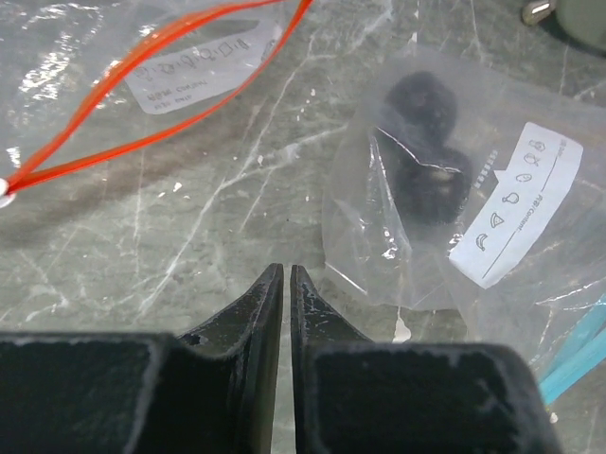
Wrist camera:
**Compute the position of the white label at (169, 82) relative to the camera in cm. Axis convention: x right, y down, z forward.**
(-10.2, -11.3, 28.4)

